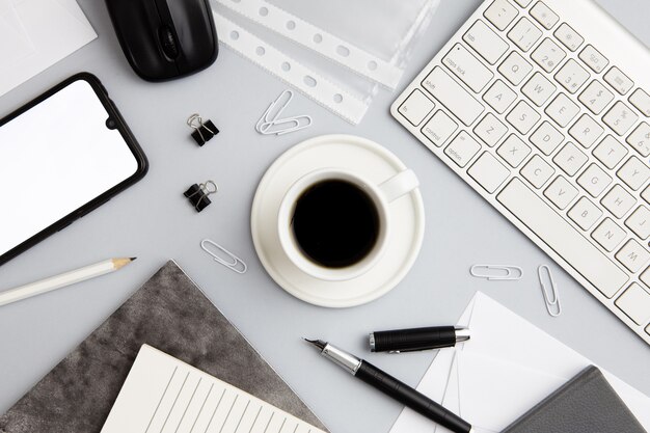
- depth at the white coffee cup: 17 inches
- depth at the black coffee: 18 inches
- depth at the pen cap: 18 inches
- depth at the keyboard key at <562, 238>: 18 inches
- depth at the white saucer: 19 inches
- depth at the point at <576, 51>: 19 inches
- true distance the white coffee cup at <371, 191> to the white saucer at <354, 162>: 2 inches
